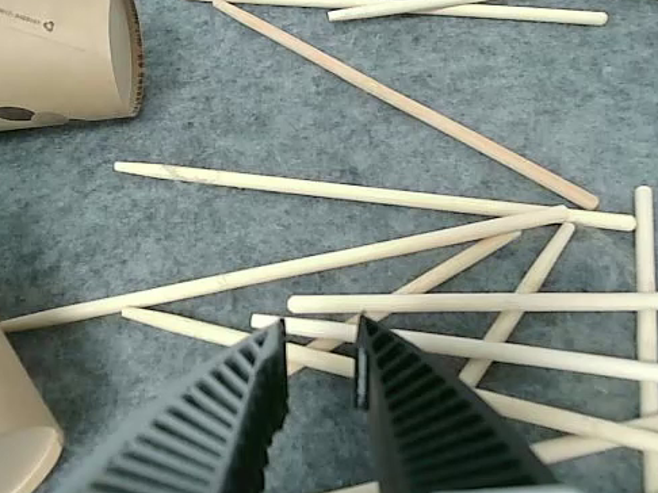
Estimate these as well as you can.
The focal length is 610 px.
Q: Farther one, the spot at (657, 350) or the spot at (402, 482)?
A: It's the spot at (657, 350).
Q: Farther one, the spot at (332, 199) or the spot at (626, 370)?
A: It's the spot at (332, 199).
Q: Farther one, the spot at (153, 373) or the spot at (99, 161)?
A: It's the spot at (99, 161).
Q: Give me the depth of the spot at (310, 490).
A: The depth is 0.178 m.
